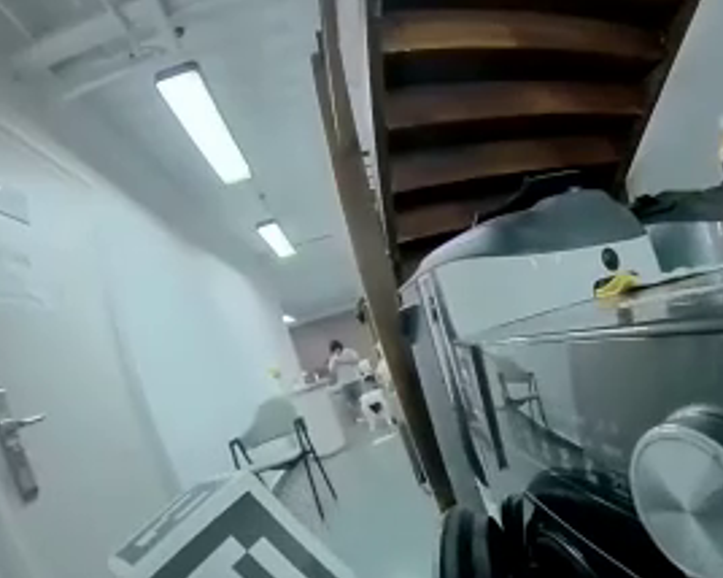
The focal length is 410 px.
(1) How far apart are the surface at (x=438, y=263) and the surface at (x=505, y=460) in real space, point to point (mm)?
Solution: Straight line: 624 mm.
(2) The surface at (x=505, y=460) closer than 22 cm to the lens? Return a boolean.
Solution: False
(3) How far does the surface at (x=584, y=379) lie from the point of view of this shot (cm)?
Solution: The depth is 17.2 cm.
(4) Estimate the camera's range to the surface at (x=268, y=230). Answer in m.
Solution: About 4.285 m.
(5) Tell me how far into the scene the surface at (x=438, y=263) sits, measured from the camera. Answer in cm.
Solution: 92.2 cm.
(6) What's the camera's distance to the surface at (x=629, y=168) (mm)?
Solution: Depth: 1646 mm.
